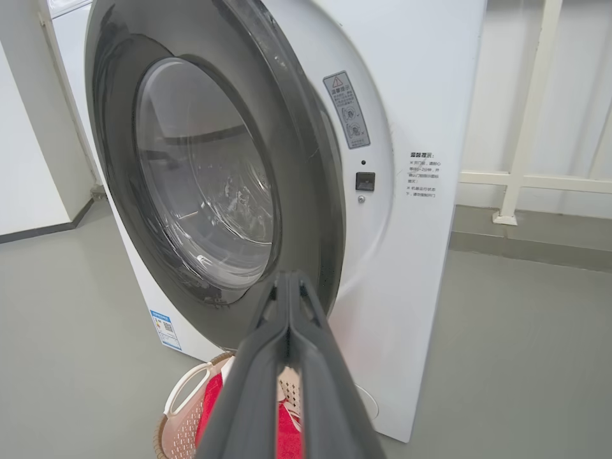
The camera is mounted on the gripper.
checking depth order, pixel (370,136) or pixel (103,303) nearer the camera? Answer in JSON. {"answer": "pixel (370,136)"}
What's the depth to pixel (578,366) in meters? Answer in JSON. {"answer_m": 0.681}
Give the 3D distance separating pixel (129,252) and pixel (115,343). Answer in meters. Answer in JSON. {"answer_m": 0.321}
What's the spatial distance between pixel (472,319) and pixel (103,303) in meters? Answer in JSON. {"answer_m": 1.061}
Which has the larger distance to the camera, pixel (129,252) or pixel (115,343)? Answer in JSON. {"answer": "pixel (115,343)"}
